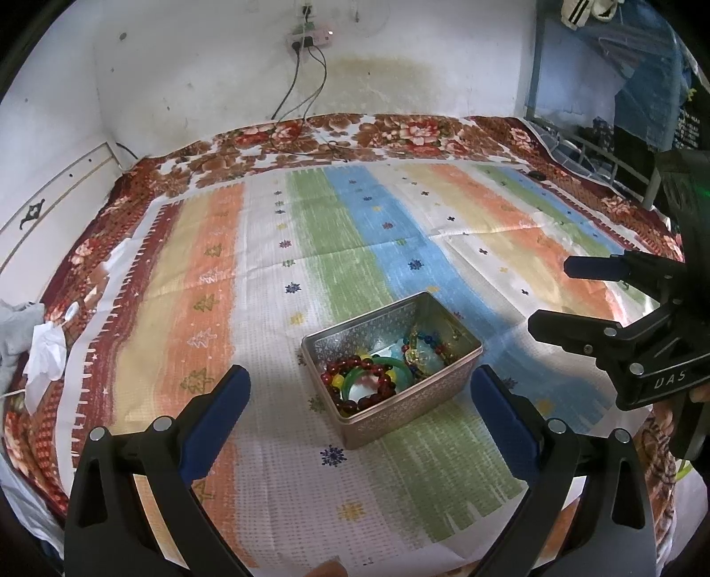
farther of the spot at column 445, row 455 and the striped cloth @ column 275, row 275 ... the striped cloth @ column 275, row 275
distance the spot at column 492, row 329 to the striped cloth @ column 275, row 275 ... 32 centimeters
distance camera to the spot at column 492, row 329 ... 32 centimeters
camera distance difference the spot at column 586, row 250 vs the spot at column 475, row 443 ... 28 centimeters
